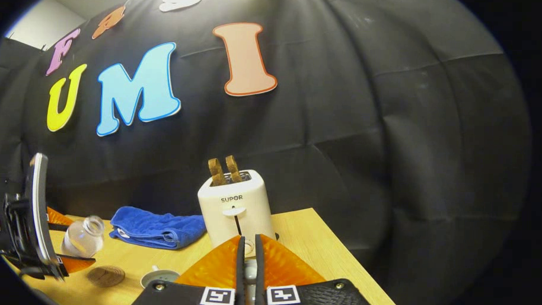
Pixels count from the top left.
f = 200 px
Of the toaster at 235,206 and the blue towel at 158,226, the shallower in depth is the toaster.
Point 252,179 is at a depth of 35cm.
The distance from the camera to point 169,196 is 51cm.
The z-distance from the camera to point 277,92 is 55cm.
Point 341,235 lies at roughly 51cm from the camera.
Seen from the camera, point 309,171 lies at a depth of 56cm.
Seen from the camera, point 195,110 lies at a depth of 51cm.
